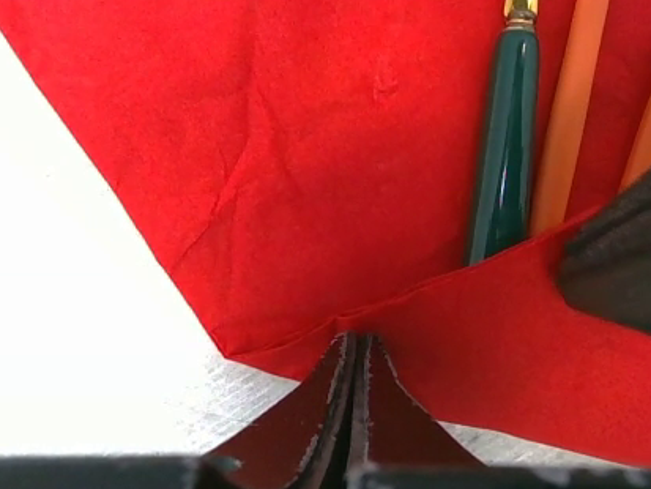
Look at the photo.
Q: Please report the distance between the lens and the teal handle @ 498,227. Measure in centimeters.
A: around 14.7 cm
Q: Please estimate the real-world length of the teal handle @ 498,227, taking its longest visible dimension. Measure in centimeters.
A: around 5.2 cm
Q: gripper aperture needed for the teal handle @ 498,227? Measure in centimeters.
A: around 1.2 cm
